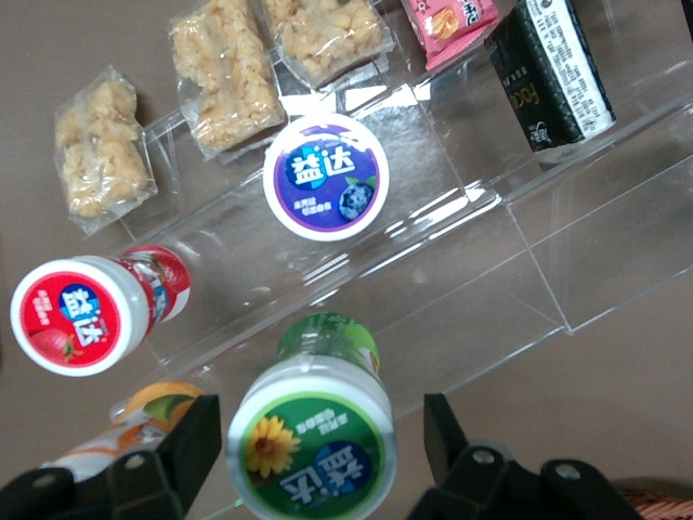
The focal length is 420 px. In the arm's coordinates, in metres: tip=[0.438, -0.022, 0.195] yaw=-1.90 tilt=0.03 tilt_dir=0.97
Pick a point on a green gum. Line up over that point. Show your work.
Green gum: pixel (312, 450)
Spot straight below the gripper: (325, 404)
Error right in the image ≈ -0.002 m
Error up in the image ≈ -0.002 m
Image right, in the arm's axes = (cos(yaw), sin(yaw)) = (cos(-1.90), sin(-1.90)) = (-0.323, -0.946)
Image up, in the arm's axes = (-sin(yaw), cos(yaw)) = (0.946, -0.323)
Move = error right · image right + error up · image up = -0.002 · (-0.323, -0.946) + (-0.002) · (0.946, -0.323) = (-0.001, 0.003) m
Target = tip + move = (0.438, -0.022) + (-0.001, 0.003) = (0.437, -0.019) m
Distance to move = √((-0.001)² + 0.003²) = 0.003 m
Lined up already (within 0.02 m)? 0.003 < 0.02, so yes
